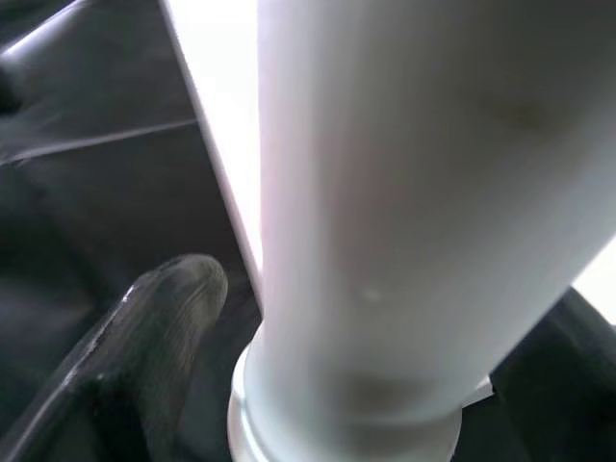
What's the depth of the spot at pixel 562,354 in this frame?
6.1 centimeters
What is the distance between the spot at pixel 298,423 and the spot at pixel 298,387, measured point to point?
0.9 centimeters
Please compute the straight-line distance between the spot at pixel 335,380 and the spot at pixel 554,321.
3.6 centimeters
